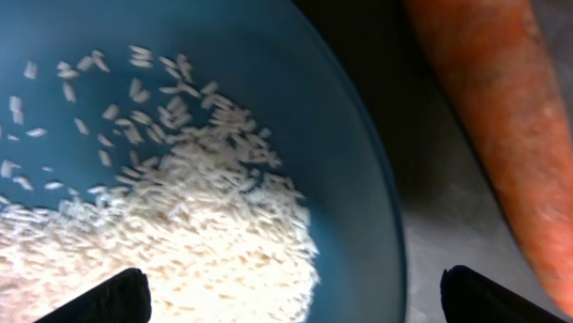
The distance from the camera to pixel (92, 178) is 13.3cm.
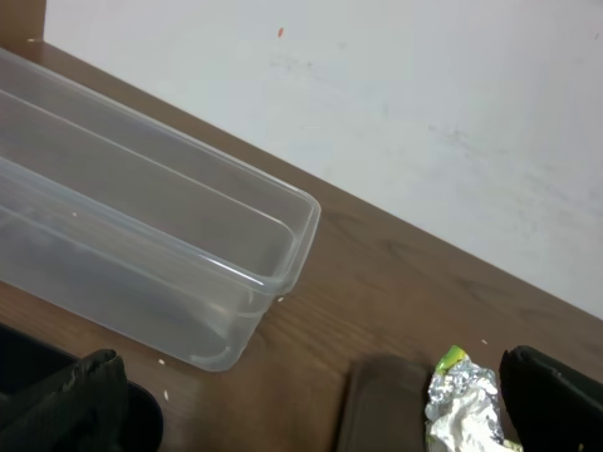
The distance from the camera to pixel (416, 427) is 30.4cm.
